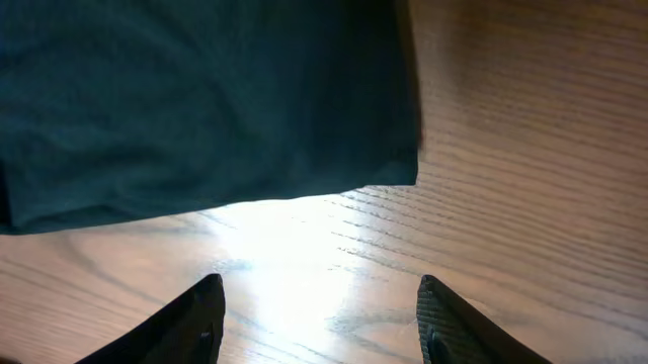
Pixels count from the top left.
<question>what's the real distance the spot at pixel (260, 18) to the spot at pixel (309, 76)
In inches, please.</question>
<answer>1.2 in</answer>
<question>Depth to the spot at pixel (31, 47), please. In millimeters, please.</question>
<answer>155 mm</answer>
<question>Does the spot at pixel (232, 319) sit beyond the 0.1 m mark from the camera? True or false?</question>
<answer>true</answer>
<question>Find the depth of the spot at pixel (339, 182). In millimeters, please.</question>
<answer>163 mm</answer>
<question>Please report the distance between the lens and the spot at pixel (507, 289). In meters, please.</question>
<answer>0.181 m</answer>
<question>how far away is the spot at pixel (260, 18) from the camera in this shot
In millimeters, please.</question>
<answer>136 mm</answer>
